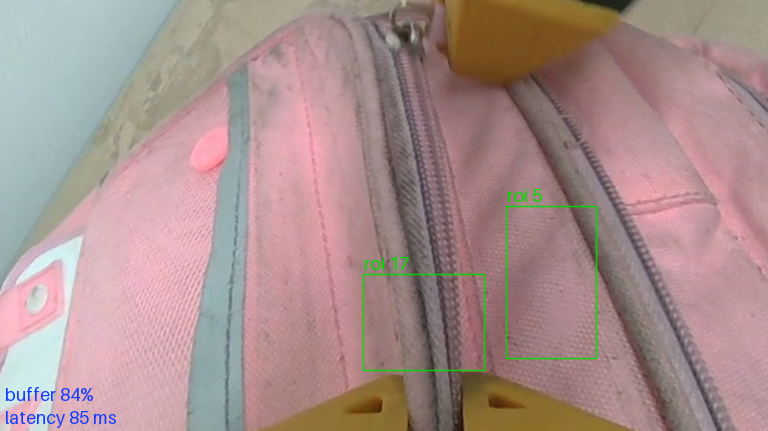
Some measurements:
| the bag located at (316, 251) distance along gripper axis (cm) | 4.4 |
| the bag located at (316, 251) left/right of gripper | left |
